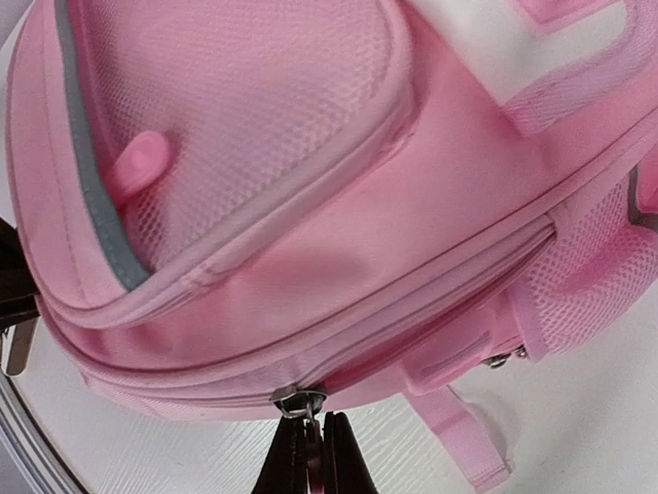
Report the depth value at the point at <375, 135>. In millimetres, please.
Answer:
70 millimetres
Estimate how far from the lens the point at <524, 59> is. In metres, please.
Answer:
0.065 metres
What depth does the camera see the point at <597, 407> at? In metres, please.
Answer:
0.171 metres
